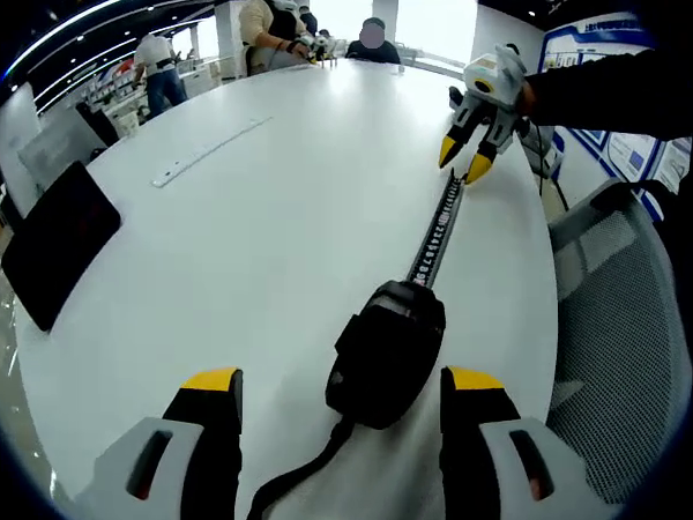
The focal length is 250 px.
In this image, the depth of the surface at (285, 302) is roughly 0.205 m.
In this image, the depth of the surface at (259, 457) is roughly 0.121 m.
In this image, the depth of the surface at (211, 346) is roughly 0.171 m.
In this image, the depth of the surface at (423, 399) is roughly 0.156 m.
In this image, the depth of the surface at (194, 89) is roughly 2.302 m.
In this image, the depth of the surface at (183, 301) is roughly 0.193 m.
